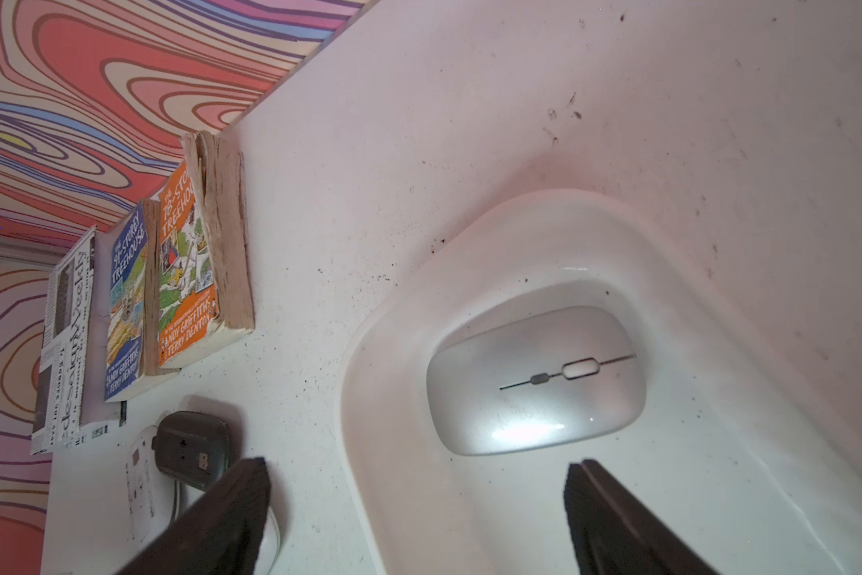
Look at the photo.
From the tips of the fingers, how far forward along the approach axis is the silver mouse near (534, 387)?
A: 7.2 cm B: 4.4 cm
Answer: A
gripper to the silver mouse near (534, 387): go left or go right?
A: left B: right
Answer: B
